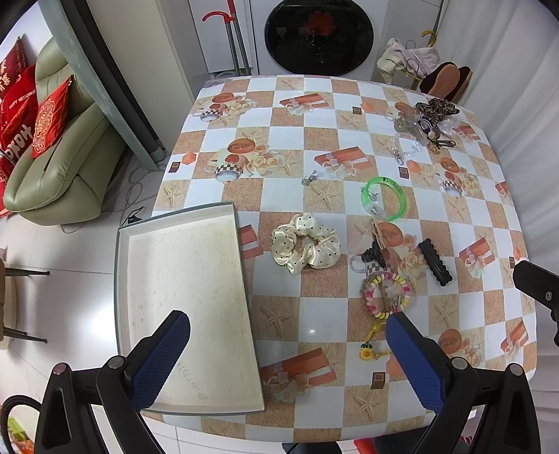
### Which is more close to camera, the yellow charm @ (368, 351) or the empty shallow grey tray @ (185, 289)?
yellow charm

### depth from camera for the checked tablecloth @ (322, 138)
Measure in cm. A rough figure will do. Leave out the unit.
42

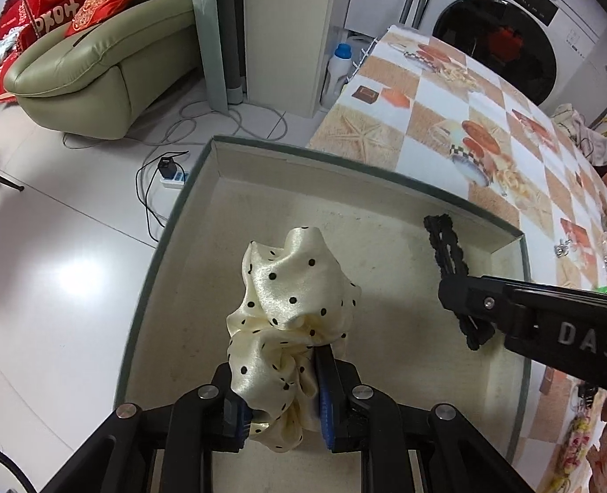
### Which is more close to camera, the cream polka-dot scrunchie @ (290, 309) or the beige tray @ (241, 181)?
cream polka-dot scrunchie

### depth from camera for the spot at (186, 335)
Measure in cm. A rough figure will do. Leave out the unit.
13

